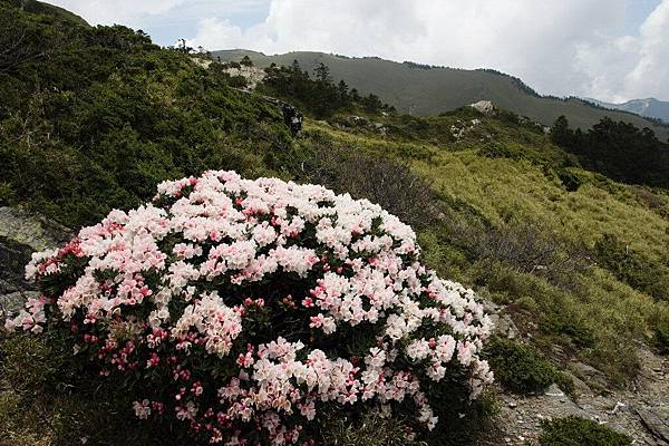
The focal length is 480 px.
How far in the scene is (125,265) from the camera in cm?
369

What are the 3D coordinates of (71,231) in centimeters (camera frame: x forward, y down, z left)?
(543, 10, 299)

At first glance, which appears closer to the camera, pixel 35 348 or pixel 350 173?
pixel 35 348

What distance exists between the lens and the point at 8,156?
567 cm

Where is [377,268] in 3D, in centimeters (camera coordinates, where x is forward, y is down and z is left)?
(455, 43, -41)

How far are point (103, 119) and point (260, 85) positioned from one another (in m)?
40.2

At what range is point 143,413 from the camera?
3.57 m

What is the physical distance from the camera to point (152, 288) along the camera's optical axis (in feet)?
12.0

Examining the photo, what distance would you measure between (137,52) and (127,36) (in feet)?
2.62

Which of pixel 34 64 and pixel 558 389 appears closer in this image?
pixel 558 389

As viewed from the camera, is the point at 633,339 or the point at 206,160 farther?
the point at 633,339

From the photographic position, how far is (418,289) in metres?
4.77

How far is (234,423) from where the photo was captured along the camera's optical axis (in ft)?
11.7

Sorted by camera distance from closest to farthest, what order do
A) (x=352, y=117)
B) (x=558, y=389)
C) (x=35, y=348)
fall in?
(x=35, y=348) → (x=558, y=389) → (x=352, y=117)

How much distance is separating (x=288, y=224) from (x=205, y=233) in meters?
0.76

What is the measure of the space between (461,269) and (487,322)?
4929 millimetres

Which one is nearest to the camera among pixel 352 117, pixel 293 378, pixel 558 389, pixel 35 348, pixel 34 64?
pixel 293 378

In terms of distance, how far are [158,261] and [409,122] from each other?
47.8m

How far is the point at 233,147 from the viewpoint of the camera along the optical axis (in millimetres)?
8953

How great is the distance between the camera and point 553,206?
21.5 metres

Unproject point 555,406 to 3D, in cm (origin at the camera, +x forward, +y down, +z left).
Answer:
(589, 226, -273)

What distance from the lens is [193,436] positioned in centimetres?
358

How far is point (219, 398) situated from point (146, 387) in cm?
57
